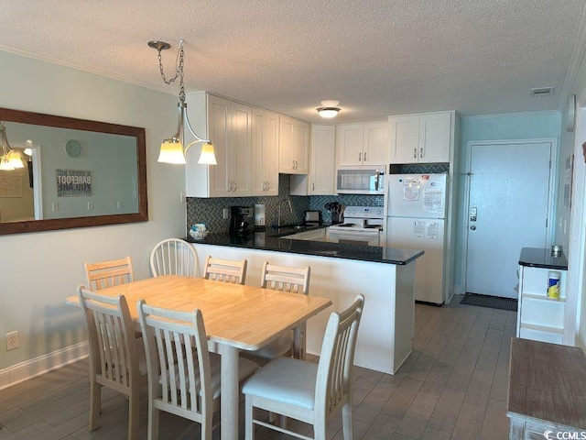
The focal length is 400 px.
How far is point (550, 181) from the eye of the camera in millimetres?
4609

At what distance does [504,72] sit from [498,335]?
7.86 feet

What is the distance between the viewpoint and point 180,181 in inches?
157

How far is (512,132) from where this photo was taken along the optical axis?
475cm

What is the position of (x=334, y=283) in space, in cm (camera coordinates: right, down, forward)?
(34, 52, 322)

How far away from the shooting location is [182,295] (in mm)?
2545

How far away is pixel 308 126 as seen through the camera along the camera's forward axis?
219 inches

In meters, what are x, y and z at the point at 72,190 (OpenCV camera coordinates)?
(-1.71, -0.23, 3.08)

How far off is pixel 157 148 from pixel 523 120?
4149mm

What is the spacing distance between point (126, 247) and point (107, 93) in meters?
1.32

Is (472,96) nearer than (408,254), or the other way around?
(408,254)

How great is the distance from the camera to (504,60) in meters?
2.78

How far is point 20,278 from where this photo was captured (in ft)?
9.23

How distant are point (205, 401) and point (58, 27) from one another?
226cm

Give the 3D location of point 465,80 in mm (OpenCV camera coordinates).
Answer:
(1429, -1156, 3270)

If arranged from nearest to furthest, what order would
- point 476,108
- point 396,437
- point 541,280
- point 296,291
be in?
point 396,437 → point 296,291 → point 541,280 → point 476,108

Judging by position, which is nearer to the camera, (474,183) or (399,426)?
(399,426)

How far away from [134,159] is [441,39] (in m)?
2.64

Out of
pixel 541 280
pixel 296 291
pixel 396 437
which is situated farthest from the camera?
pixel 541 280

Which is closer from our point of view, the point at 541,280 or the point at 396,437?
the point at 396,437

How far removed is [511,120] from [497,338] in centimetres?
262

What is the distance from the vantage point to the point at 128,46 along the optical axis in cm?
262

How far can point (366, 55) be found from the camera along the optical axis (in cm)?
271
